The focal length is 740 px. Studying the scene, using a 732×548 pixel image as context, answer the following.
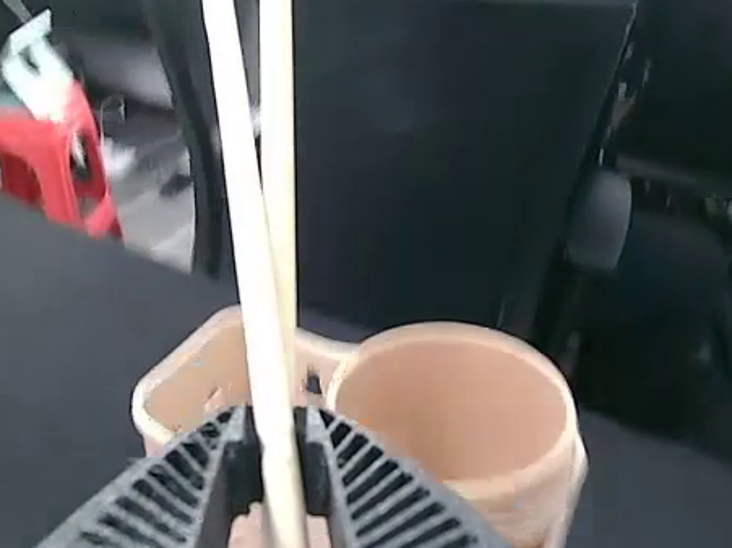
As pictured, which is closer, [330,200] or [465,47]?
[465,47]

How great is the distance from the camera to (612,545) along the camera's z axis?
1.289 ft

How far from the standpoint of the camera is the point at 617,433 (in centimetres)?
45.8

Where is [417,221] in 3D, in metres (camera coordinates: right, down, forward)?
(0.053, -0.054, 0.766)

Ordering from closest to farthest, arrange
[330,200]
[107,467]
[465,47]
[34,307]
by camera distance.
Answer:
[107,467] < [34,307] < [465,47] < [330,200]

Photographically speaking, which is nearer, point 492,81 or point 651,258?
point 492,81

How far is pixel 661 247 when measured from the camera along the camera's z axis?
95.9cm

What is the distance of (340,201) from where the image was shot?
78.0 centimetres

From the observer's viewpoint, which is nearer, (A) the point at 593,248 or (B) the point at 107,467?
(B) the point at 107,467

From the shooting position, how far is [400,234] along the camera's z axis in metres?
0.78

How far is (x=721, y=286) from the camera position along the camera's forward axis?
99.5cm

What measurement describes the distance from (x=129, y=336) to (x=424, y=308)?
0.39 metres

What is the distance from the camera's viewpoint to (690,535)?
40.2 cm

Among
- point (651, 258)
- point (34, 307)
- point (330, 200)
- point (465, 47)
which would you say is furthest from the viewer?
point (651, 258)

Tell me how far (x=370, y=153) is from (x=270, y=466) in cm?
63.2

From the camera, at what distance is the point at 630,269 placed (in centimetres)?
98.1

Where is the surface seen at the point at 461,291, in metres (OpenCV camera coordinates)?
(0.102, 0.018, 0.792)

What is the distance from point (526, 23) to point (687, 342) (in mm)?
594

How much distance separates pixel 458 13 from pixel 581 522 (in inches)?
16.39

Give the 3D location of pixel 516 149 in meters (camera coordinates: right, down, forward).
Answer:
(0.138, -0.114, 0.690)

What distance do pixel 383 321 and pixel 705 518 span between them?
1.498 feet

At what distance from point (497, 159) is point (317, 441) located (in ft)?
2.01

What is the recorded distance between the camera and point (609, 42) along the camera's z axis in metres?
0.61
